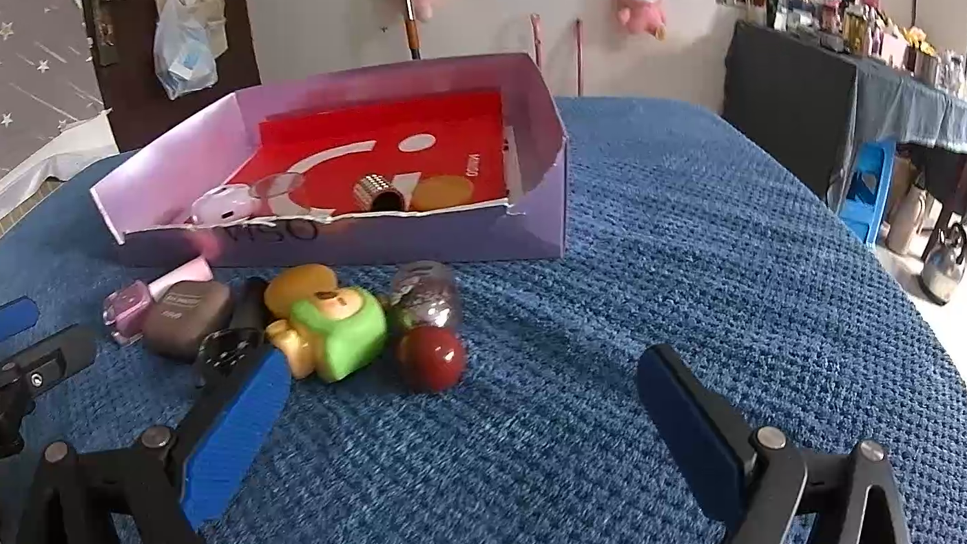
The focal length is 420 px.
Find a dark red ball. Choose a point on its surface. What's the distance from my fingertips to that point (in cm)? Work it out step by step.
Where the fingertips would meet: at (465, 343), depth ≈ 12.9 cm
Dark red ball: at (432, 356), depth ≈ 14.8 cm
Forward = object depth − fingertip depth = 14.8 − 12.9 = 1.9 cm
Right of the fingertips ≈ -1.2 cm
Down from the fingertips ≈ 1.0 cm
Total distance = √(forward² + right² + down²) = √(1.9² + (-1.2)² + 1.0²) = 2.5 cm
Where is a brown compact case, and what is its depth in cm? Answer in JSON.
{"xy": [194, 309], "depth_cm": 18.0}
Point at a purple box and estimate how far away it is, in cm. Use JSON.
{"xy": [144, 197], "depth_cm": 26.8}
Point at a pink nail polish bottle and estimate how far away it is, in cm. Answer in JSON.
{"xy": [125, 309], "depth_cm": 18.1}
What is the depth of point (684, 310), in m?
0.17
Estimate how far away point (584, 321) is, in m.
0.18
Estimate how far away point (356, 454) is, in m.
0.13
